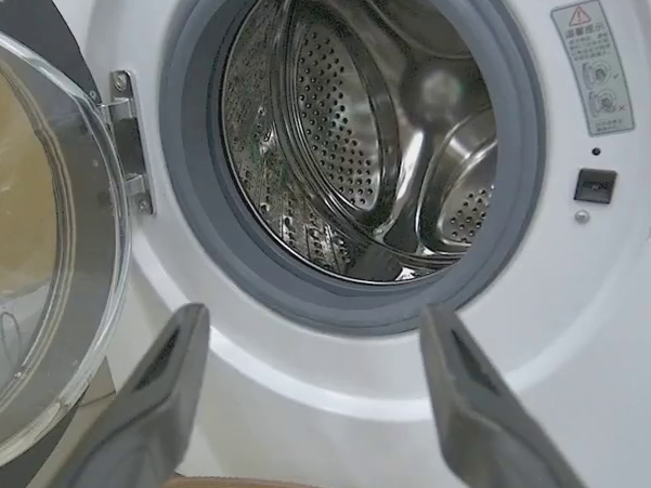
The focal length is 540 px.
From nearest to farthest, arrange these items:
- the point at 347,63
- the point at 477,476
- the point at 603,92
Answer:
the point at 477,476
the point at 603,92
the point at 347,63

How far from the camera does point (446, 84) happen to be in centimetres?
74.3

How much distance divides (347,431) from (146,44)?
403 mm

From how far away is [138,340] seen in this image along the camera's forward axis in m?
0.605

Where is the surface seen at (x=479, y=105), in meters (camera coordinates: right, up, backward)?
(0.199, 0.179, -0.718)

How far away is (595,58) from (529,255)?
13.4cm

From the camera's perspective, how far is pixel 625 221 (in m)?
0.350

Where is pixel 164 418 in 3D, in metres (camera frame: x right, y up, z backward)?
(-0.025, -0.027, -0.080)

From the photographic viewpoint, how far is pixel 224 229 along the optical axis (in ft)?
1.748

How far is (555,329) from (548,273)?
4.5 cm

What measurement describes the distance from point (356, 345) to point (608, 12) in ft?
1.031

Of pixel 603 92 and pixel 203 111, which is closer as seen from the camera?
pixel 603 92

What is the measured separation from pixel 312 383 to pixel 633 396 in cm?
28.1

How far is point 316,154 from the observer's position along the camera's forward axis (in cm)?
83.9

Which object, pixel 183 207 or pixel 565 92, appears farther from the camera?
pixel 183 207

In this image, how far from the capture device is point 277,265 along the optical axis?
1.791 ft

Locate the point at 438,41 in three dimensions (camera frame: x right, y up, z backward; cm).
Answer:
(14.3, 25.7, -70.9)

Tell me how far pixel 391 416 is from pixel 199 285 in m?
0.237

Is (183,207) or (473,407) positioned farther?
(183,207)

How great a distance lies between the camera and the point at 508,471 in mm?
71

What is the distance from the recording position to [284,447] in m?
0.563

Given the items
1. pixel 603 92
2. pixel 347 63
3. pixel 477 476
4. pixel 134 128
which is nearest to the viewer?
pixel 477 476

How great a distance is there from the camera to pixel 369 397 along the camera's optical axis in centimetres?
50.3
